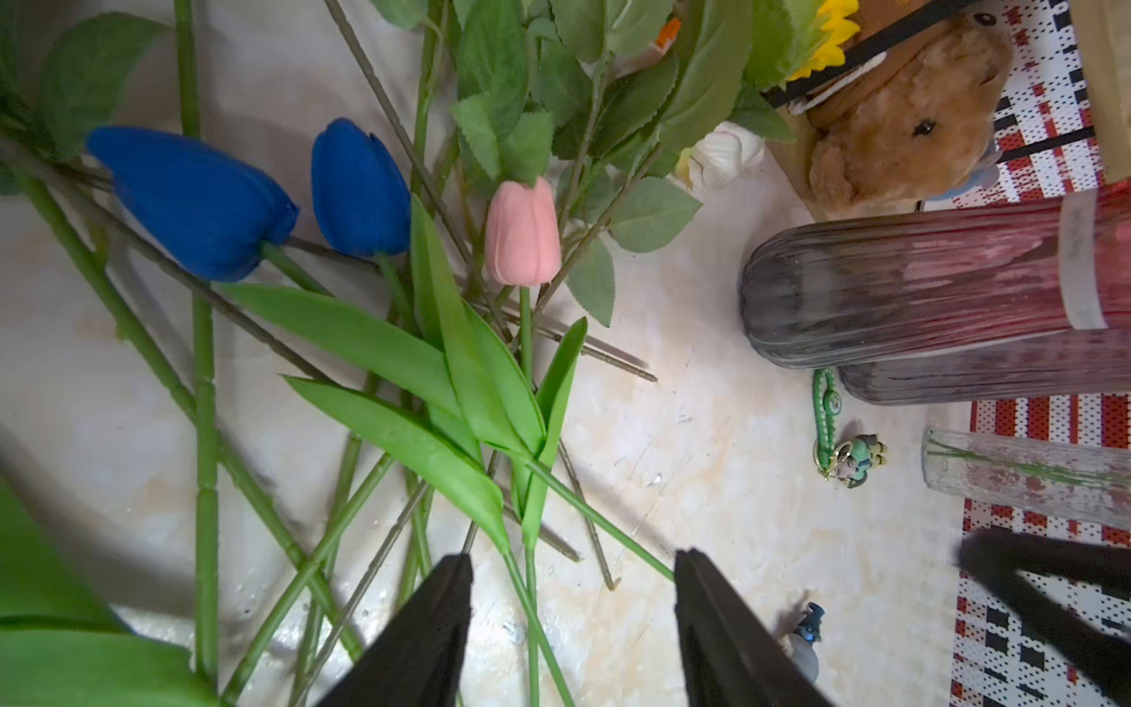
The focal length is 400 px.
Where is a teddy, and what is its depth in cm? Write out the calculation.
Location: (901, 145)
Edge pixels: (883, 83), (967, 179)
Span in the image = sqrt((967 - 883)^2 + (179 - 83)^2) = 128 px
Actual span ≈ 9.8 cm
Depth = focal length * actual span / span in the image = 400 * 9.8 / 128 = 30.6 cm
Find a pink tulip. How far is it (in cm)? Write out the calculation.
Location: (524, 246)
Edge pixels: (486, 237), (557, 229)
Span in the image = sqrt((557 - 486)^2 + (237 - 229)^2) = 71 px
Actual span ≈ 3.1 cm
Depth = focal length * actual span / span in the image = 400 * 3.1 / 71 = 17.5 cm
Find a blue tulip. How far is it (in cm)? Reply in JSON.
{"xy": [202, 200], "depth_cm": 11.3}
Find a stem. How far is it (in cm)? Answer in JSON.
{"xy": [536, 467], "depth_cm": 18.0}
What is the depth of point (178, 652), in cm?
12.5
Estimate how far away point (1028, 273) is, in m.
0.195
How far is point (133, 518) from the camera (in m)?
0.137
